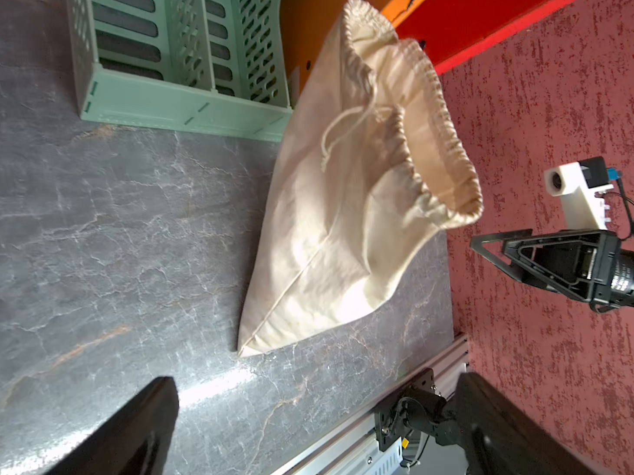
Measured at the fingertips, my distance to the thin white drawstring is 123 millimeters.
